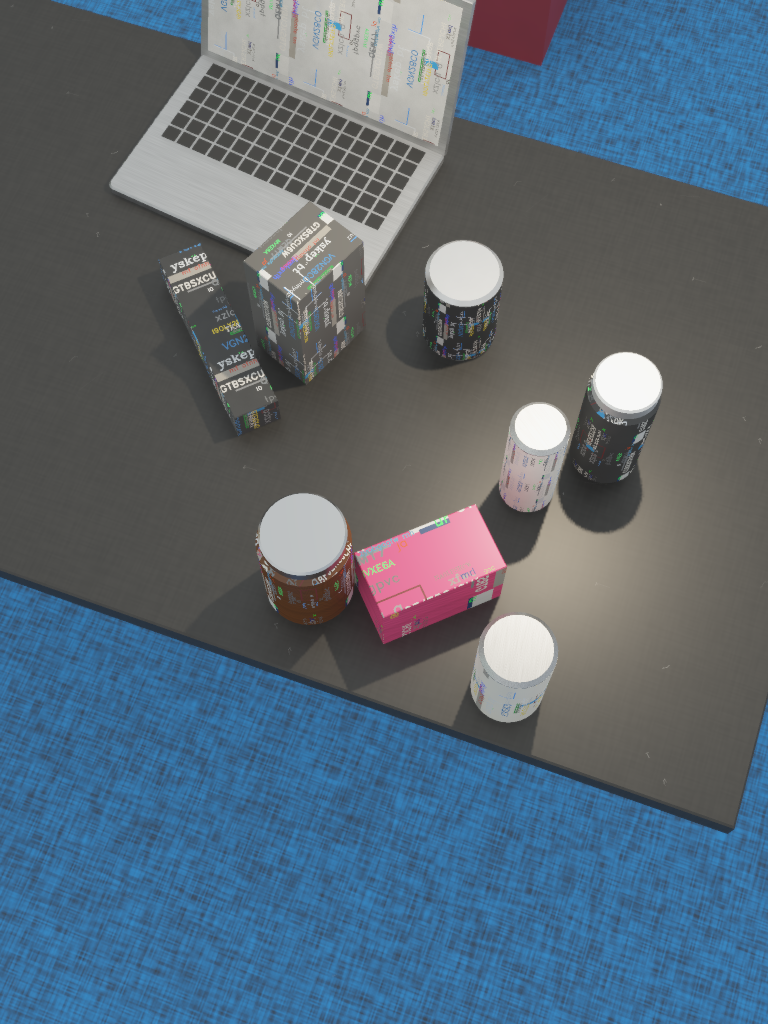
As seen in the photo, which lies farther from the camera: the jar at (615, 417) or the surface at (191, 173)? surface at (191, 173)
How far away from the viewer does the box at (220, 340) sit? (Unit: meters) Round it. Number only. 1.3
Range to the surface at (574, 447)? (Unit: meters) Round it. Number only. 1.3
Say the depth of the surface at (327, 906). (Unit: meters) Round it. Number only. 2.0
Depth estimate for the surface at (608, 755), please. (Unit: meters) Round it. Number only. 1.2
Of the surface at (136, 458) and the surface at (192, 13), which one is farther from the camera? surface at (192, 13)
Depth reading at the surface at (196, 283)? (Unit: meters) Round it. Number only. 1.3
